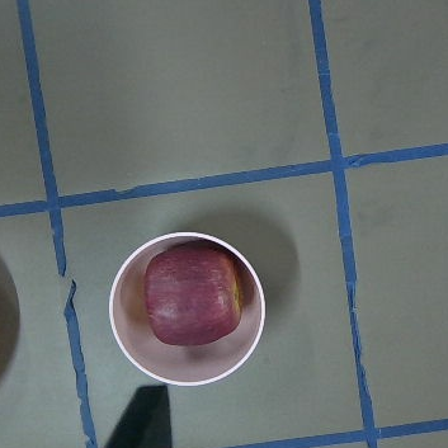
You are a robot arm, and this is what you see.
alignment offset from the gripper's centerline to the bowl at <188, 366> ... 10.9 centimeters left, 12.8 centimeters down
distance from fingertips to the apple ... 31.8 centimeters
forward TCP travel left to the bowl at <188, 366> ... 31.6 centimeters
